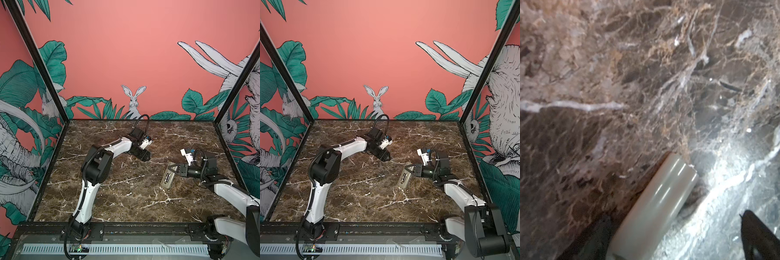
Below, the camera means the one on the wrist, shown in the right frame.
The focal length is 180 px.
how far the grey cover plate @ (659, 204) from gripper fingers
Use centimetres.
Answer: 1.1 cm
